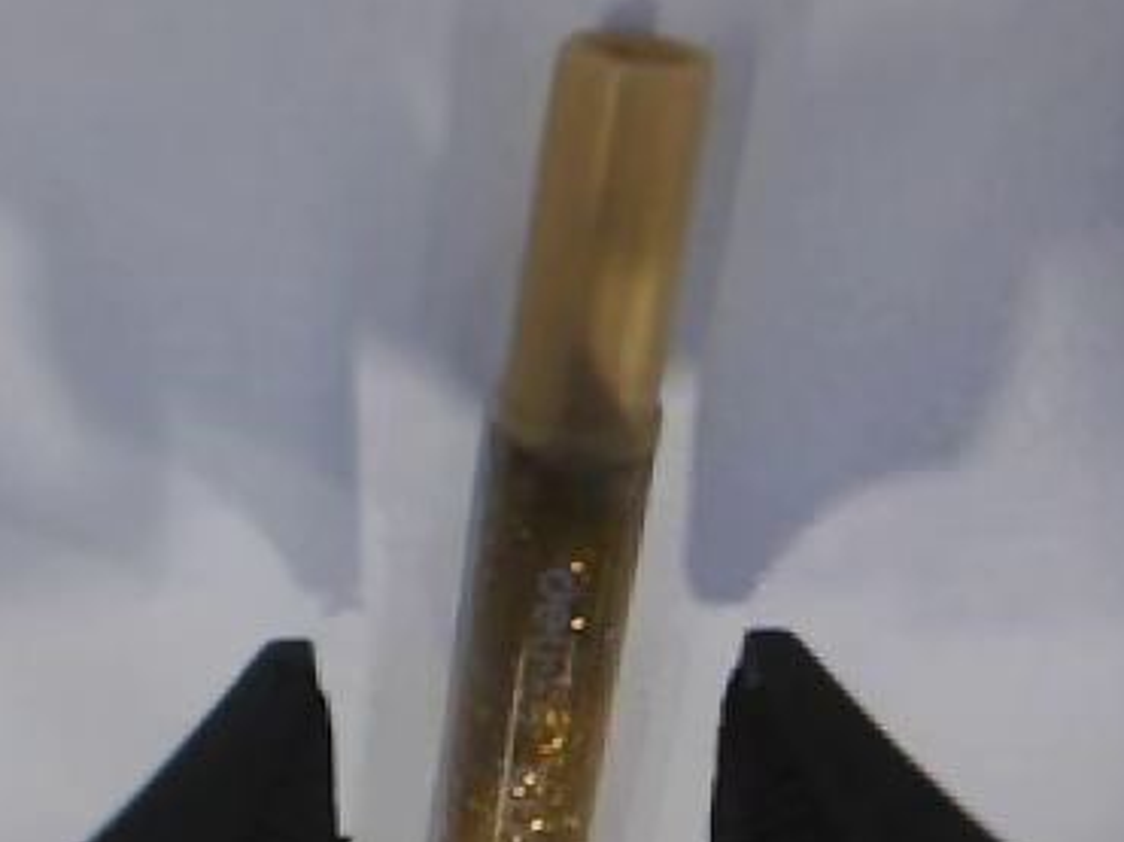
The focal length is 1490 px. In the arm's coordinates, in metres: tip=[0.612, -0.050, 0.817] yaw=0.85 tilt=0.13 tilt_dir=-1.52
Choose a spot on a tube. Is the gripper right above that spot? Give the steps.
Tube: at (554, 609)
Where the gripper would land: (519, 633)
Offset right in the picture ≈ 0.002 m
Offset up in the picture ≈ 0.002 m
Picture right, in the arm's axes = (cos(yaw), sin(yaw)) = (cos(0.85), sin(0.85)) = (0.660, 0.751)
Picture up, in the arm's axes = (-sin(yaw), cos(yaw)) = (-0.751, 0.660)
Move = offset right * picture right + offset up * picture up = 0.002 * (0.660, 0.751) + 0.002 * (-0.751, 0.660) = (0.000, 0.003) m
Goal = tip + move = (0.612, -0.050) + (0.000, 0.003) = (0.612, -0.047) m
Distance to move = sqrt(0.000^2 + 0.003^2) = 0.003 m
Lined up (within 0.02 m)? 0.003 < 0.02, so yes
